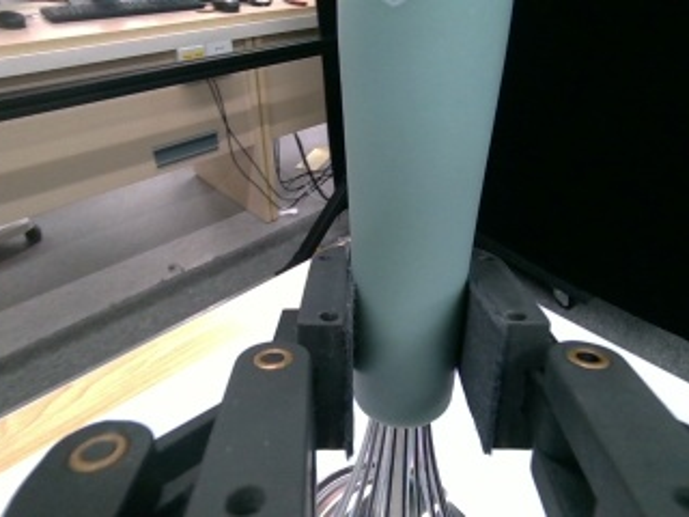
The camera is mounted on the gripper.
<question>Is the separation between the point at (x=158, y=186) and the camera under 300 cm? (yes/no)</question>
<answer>Yes</answer>
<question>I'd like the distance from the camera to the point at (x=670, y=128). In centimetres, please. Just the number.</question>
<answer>75</answer>
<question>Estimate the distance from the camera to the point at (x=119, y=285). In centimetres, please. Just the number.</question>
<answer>173</answer>
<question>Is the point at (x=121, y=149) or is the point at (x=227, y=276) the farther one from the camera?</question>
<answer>point at (x=227, y=276)</answer>
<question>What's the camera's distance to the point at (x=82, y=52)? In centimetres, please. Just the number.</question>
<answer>105</answer>
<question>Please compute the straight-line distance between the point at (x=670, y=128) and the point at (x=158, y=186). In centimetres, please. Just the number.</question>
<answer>151</answer>
